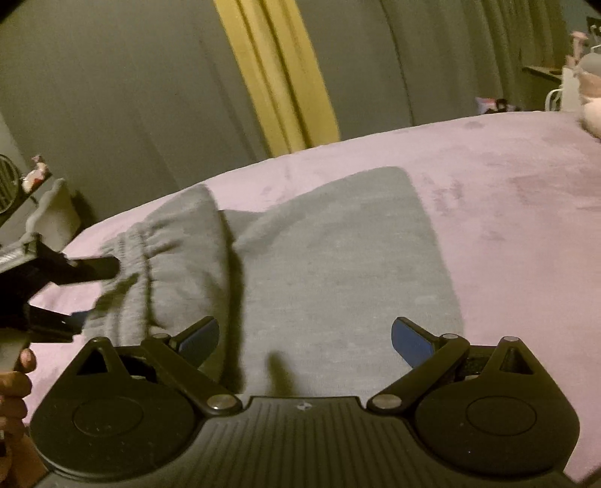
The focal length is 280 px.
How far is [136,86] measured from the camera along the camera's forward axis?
1056mm

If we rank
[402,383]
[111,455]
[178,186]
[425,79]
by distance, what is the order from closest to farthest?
[111,455]
[402,383]
[425,79]
[178,186]

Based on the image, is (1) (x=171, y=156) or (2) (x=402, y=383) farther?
(1) (x=171, y=156)

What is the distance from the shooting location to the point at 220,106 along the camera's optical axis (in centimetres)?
113.7

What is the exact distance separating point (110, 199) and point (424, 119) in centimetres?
186.3

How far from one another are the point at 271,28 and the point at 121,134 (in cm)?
96.9

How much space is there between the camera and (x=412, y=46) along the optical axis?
887 mm

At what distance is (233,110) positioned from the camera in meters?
1.151

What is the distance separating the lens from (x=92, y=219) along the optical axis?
5.292 feet

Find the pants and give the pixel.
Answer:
[337,263]

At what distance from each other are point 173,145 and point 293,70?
70.6 centimetres

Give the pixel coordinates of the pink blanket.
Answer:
(506, 194)

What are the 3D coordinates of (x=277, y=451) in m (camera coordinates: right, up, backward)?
(-0.004, -0.037, -0.043)

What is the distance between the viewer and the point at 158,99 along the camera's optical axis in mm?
1108

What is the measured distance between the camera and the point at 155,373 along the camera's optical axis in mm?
72

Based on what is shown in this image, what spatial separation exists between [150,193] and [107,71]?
0.786m

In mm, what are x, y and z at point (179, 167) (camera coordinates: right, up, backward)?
(-623, 467, -1338)

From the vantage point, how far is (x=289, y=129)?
1228 millimetres

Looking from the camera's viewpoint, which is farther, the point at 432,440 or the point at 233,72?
the point at 233,72
